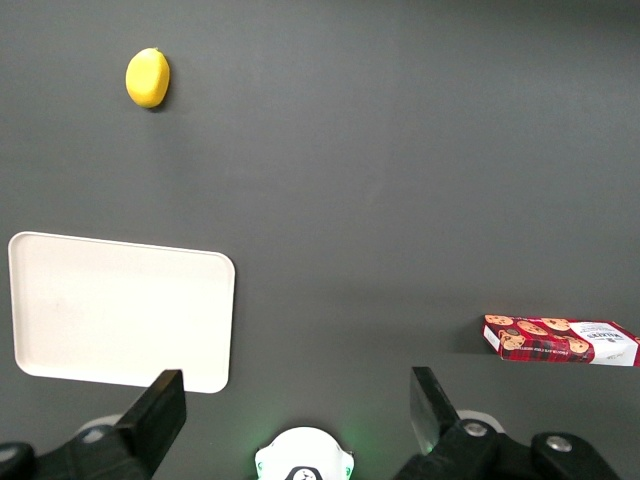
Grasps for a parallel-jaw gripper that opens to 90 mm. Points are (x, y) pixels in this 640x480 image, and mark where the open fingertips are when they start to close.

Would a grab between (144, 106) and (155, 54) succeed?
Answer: No

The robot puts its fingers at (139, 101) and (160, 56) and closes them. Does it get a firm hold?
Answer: No

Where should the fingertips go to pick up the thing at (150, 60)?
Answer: [[124, 72], [174, 88]]

